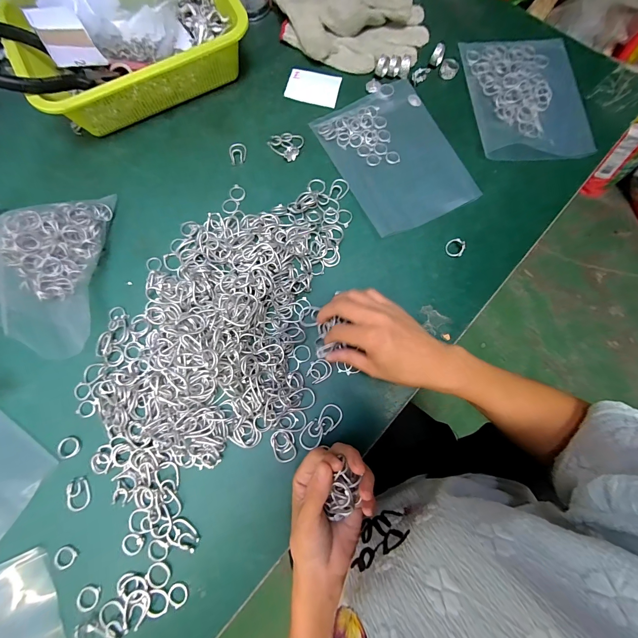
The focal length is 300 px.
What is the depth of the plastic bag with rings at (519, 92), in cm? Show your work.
Edge pixels: (459, 43), (595, 151)
Real span ≈ 23.1 cm
Span in the image = √((595 - 459)² + (151 - 43)²) = 174 px
Distance = focal length · real span / span in the image = 300 · 23.1 / 174 = 39.8 cm
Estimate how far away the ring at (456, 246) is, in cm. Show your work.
Edge pixels: (444, 247), (466, 247)
Real span ≈ 2.6 cm
Span in the image = 466 - 444 = 22 px
Distance = focal length · real span / span in the image = 300 · 2.6 / 22 = 35.5 cm
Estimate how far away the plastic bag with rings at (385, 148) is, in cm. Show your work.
Edge pixels: (358, 99), (435, 219)
Real span ≈ 18.4 cm
Span in the image = √((435 - 358)² + (219 - 99)²) = 143 px
Distance = focal length · real span / span in the image = 300 · 18.4 / 143 = 38.6 cm
